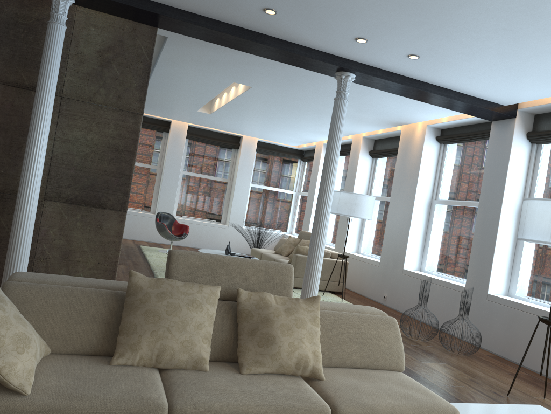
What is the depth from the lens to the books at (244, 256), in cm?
805.3
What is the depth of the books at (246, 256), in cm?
802.9
